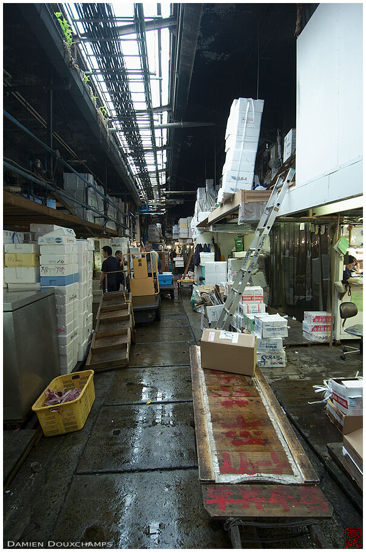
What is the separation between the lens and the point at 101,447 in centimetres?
296

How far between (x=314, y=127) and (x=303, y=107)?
0.51 meters

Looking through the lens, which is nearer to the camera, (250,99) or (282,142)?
(250,99)

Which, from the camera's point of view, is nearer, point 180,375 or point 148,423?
point 148,423

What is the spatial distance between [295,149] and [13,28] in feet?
16.6

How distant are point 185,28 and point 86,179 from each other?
503 centimetres

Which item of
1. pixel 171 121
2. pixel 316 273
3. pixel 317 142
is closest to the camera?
pixel 317 142

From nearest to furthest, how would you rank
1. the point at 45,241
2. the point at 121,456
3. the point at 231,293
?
the point at 121,456 < the point at 45,241 < the point at 231,293

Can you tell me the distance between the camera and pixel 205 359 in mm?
3205

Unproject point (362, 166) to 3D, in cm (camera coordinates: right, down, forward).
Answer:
(186, -114, 259)

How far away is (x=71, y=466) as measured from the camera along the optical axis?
2.71 m

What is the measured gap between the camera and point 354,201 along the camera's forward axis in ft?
14.2

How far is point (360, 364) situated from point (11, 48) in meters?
8.42

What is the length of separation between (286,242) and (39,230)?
6682mm

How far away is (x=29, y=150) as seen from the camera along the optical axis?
774 centimetres

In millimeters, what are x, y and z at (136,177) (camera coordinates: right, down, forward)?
(-2325, -4939, 12508)

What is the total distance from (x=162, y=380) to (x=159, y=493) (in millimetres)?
2109

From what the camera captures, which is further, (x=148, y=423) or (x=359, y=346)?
(x=359, y=346)

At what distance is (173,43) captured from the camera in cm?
494

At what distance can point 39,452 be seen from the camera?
9.51 ft

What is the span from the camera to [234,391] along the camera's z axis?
2.78 meters

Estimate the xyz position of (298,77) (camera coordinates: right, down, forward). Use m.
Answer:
(1.74, -2.98, 3.75)

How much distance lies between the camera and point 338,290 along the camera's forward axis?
211 inches
